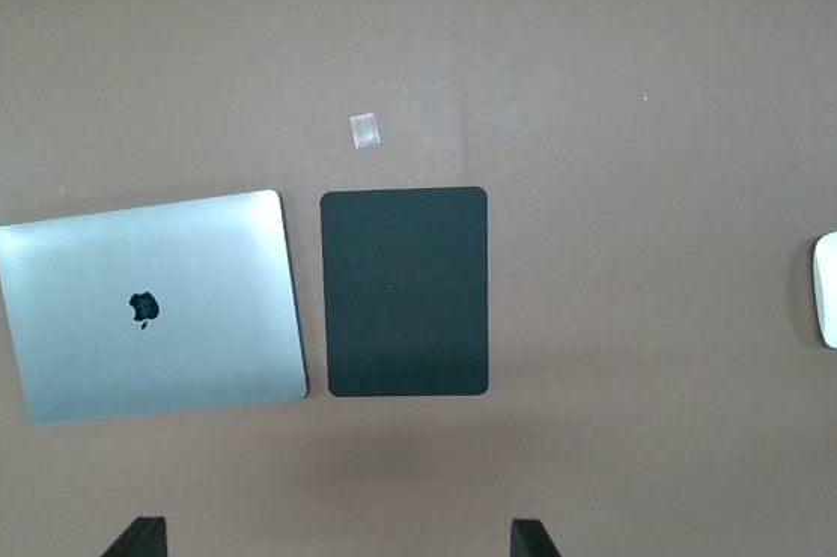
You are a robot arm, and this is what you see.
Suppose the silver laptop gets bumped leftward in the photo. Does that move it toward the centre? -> no
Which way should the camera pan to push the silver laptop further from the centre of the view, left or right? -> right
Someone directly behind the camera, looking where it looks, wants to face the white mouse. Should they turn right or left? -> right
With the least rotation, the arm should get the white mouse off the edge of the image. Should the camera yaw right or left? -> left
